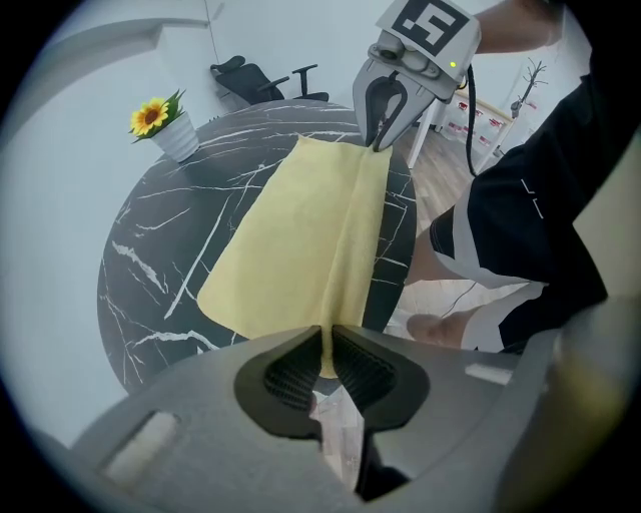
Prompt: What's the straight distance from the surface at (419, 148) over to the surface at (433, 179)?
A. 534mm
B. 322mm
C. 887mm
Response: B

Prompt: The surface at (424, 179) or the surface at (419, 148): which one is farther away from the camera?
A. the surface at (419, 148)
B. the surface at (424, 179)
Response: B

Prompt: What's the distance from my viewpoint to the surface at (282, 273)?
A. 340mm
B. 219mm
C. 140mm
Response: C

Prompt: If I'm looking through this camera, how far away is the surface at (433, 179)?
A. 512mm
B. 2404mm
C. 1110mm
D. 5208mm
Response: C

